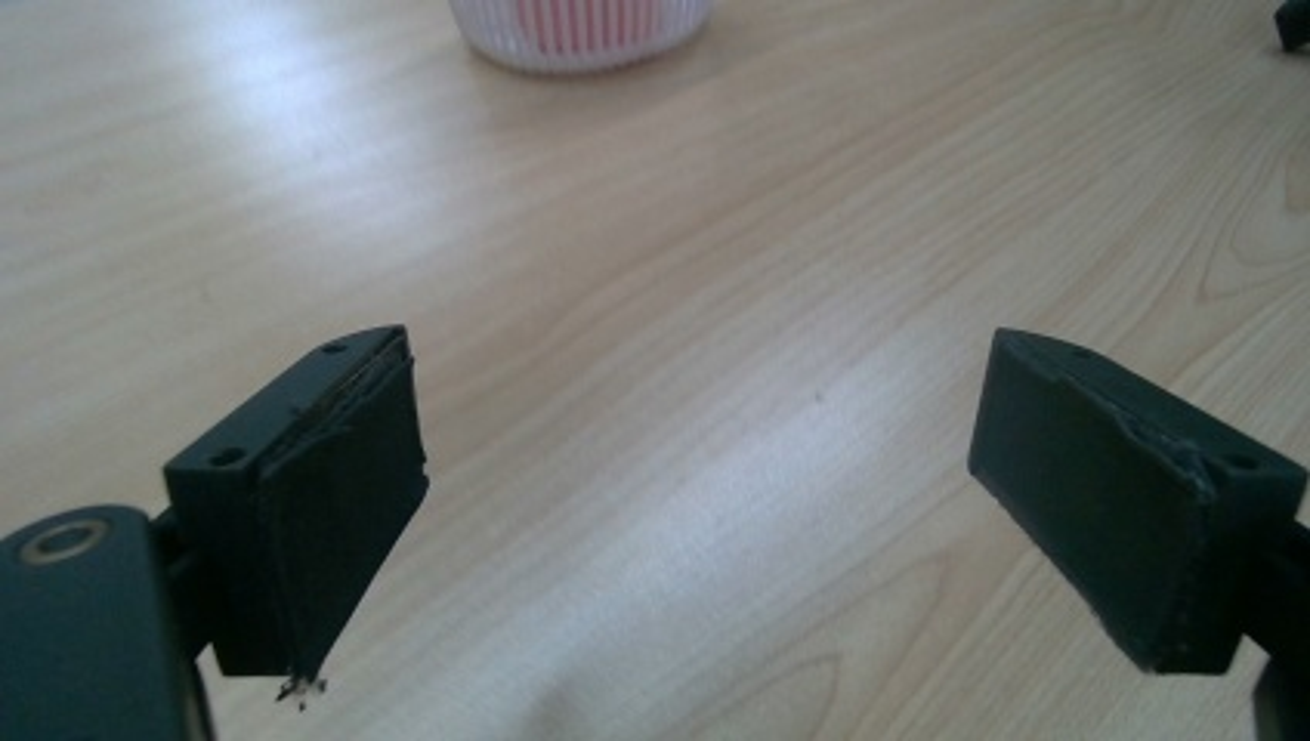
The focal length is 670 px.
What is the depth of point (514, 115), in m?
0.285
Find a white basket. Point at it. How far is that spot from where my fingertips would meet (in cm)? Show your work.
Where the fingertips would meet: pixel (714, 382), depth ≈ 11.2 cm
White basket: pixel (539, 35), depth ≈ 28.4 cm
Ahead = object depth - fingertip depth = 28.4 - 11.2 = 17.2 cm
Right of the fingertips ≈ -5.9 cm
Down from the fingertips ≈ -14.5 cm
Straight-line distance = sqrt(ahead^2 + right^2 + down^2) = sqrt(17.2^2 + (-5.9)^2 + (-14.5)^2) = 23.3 cm
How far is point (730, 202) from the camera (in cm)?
25.0
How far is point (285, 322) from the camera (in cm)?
21.3
